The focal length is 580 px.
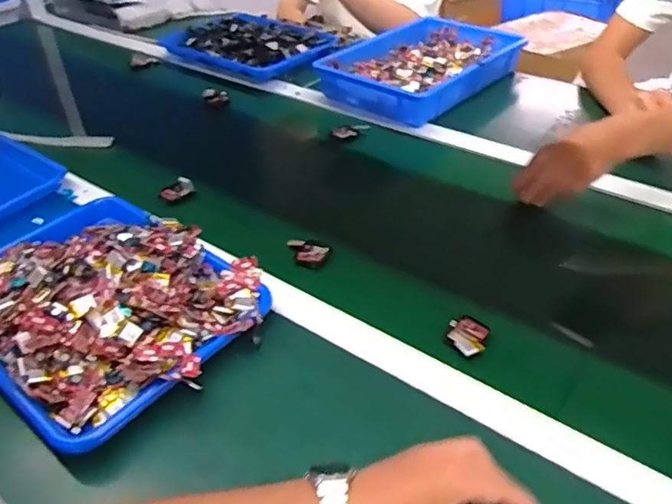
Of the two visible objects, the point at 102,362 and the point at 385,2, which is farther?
the point at 385,2

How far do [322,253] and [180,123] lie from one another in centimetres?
69.5

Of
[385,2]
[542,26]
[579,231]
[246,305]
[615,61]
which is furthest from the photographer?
[542,26]

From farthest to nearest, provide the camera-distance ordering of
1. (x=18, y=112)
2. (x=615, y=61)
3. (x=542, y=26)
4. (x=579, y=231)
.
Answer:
1. (x=542, y=26)
2. (x=18, y=112)
3. (x=615, y=61)
4. (x=579, y=231)

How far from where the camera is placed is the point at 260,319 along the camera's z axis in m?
0.592

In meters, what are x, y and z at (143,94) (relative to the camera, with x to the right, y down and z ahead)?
(-0.408, -0.334, 1.248)

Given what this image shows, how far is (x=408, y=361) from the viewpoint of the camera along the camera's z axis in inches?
23.37

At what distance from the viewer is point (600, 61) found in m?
1.047

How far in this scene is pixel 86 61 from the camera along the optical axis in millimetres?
1431

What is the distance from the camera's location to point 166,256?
2.037ft

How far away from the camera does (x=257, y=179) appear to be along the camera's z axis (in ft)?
4.582

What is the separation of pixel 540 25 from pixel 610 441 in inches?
93.90

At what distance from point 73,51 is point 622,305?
137.5 centimetres

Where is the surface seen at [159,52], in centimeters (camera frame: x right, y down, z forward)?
(-36.7, -41.5, 122.5)

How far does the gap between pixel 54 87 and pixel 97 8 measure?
0.251 metres

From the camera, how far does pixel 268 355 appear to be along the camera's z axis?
59.4cm

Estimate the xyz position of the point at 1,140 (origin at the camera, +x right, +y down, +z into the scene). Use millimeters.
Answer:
(-530, -177, 940)

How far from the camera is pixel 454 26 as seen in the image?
45.99 inches

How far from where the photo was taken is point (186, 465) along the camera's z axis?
542 mm

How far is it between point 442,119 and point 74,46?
0.967 meters

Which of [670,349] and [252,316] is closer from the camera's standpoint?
[252,316]

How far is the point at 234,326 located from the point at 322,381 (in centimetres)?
10.3

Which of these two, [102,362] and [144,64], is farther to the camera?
[144,64]
